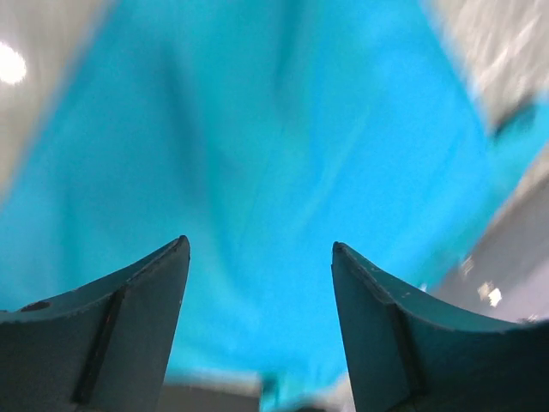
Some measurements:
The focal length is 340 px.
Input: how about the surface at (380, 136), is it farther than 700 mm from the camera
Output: No.
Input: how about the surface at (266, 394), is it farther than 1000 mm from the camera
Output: No.
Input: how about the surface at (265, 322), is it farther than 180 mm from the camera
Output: Yes.
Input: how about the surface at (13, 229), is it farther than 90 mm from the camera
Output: Yes.
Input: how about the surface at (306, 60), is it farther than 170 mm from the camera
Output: Yes.
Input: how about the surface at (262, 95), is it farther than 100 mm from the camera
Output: Yes.
